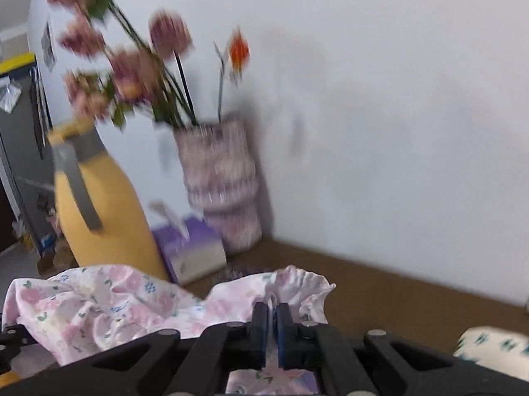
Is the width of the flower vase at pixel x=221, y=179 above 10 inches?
no
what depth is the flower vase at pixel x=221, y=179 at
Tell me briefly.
About 20.1 inches.
